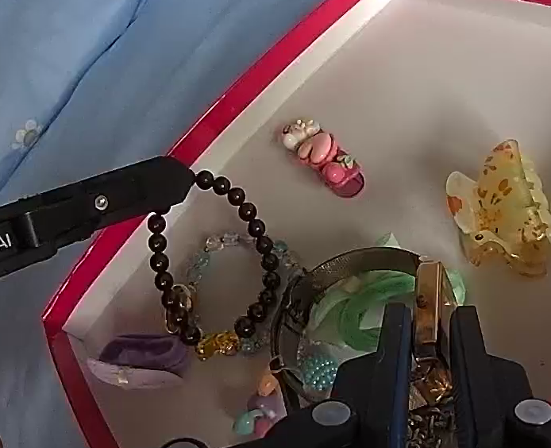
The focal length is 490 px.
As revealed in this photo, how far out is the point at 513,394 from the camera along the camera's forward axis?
7.9 centimetres

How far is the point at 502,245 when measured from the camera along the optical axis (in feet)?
0.490

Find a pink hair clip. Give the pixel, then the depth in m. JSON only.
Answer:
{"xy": [325, 158], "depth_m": 0.214}

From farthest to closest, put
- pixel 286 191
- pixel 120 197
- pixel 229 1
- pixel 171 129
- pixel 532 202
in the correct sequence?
pixel 229 1 > pixel 171 129 > pixel 286 191 > pixel 120 197 > pixel 532 202

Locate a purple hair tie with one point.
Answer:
(136,361)

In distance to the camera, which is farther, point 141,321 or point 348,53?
point 348,53

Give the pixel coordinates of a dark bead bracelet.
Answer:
(224, 249)

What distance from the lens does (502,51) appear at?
0.686 feet

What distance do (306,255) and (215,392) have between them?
0.227 ft

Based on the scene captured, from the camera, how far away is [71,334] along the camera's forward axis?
0.249m

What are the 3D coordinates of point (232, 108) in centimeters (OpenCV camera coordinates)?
(-2.5, -6.1, 26.2)

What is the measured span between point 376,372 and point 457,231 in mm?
97

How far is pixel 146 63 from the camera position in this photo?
0.502m

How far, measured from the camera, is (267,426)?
6.59 inches

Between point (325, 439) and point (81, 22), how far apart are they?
0.688m

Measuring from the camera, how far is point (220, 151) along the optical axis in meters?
0.266

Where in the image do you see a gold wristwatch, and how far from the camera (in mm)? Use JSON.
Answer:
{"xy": [431, 307], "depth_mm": 117}

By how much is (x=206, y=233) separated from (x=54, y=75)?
493 mm

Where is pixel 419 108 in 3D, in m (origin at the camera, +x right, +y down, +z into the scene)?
(0.066, -0.054, 0.218)

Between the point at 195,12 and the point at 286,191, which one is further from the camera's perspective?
the point at 195,12

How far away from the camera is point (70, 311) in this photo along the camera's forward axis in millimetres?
248
